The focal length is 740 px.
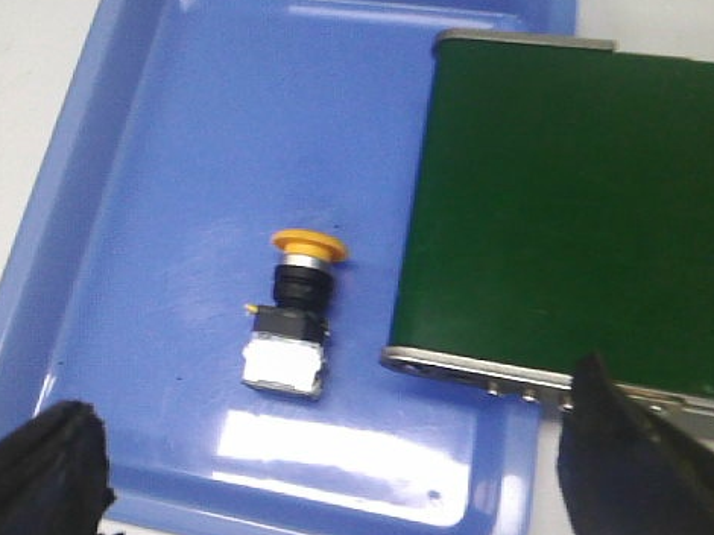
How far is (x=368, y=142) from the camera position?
0.41 metres

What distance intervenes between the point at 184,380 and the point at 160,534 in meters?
0.07

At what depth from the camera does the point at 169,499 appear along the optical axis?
32.8 cm

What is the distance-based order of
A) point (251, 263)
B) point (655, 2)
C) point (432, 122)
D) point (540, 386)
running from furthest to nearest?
point (655, 2) → point (251, 263) → point (432, 122) → point (540, 386)

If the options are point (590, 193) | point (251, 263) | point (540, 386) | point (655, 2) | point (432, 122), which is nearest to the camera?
point (540, 386)

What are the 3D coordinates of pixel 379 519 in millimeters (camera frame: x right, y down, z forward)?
(10, 114, 339)

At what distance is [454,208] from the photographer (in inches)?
12.66

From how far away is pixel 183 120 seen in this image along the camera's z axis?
1.405ft

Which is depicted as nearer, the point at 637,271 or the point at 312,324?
the point at 637,271

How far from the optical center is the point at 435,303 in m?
0.31

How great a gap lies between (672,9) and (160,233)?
1.018ft

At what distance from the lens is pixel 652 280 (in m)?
0.30

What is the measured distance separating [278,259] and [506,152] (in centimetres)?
13.2

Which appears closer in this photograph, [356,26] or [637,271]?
[637,271]

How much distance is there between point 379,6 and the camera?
441mm

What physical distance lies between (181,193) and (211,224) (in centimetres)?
2.7

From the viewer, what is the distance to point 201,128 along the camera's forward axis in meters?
0.42

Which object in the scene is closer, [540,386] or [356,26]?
[540,386]

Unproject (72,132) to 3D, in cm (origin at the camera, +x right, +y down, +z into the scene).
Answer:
(-15.3, -7.2, 39.8)

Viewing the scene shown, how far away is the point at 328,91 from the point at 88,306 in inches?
6.99

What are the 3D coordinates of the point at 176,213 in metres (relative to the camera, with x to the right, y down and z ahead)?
(-0.099, -0.030, 0.406)

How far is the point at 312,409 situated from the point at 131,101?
211mm

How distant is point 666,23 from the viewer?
0.42 metres
